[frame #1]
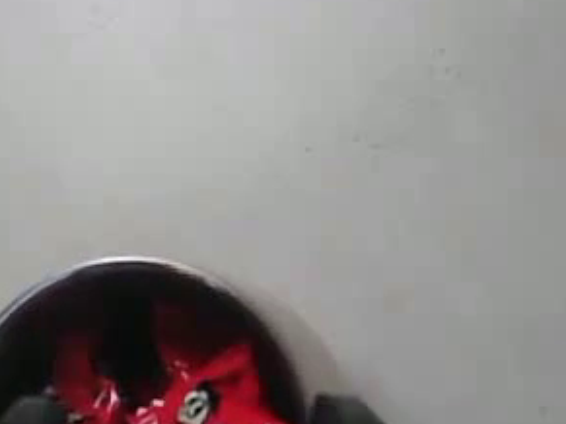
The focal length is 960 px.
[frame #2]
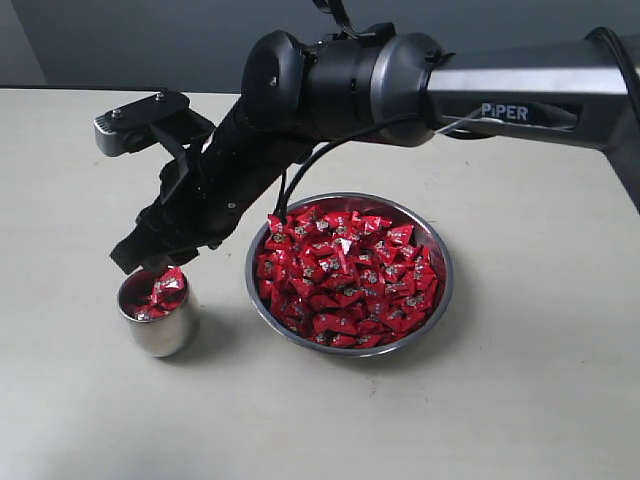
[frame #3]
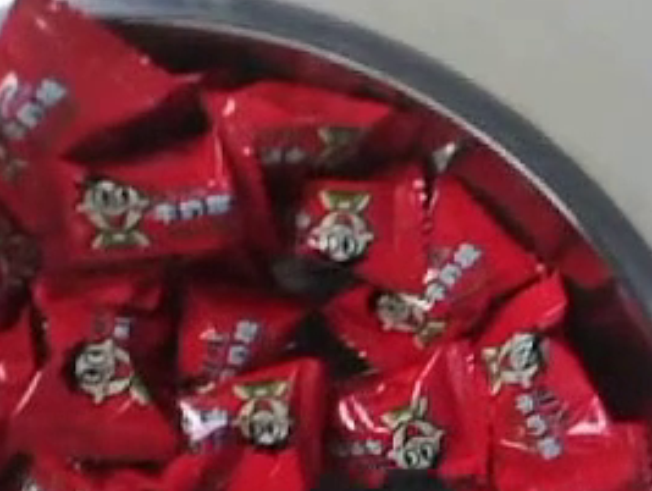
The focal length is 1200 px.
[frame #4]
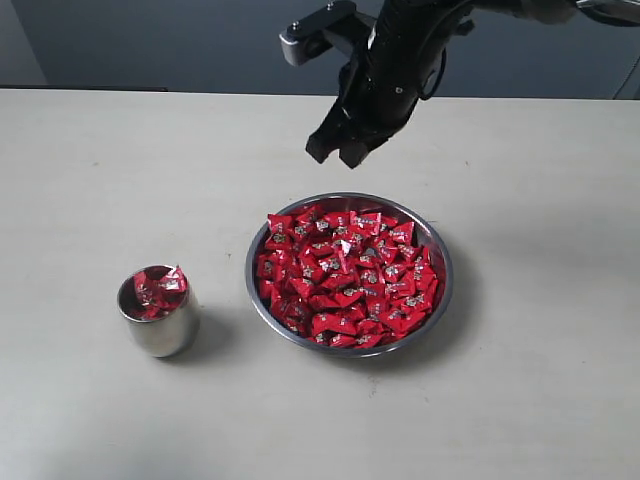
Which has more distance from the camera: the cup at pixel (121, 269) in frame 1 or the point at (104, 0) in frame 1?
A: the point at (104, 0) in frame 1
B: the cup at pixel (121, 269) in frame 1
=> A
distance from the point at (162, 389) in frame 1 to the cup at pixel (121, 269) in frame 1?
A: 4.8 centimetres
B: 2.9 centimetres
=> B
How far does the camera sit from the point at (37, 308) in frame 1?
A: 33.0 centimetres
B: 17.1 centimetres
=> B
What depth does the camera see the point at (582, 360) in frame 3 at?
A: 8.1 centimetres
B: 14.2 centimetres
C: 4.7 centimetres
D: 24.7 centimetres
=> D
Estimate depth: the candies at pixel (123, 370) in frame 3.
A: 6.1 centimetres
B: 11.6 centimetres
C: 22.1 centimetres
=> C
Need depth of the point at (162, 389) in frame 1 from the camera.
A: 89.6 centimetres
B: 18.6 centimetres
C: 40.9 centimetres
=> B
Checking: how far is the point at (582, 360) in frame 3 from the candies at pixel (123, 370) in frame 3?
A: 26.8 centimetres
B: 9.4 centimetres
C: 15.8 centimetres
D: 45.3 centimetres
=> B
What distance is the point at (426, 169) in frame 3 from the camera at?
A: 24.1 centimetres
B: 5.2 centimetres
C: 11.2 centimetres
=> A
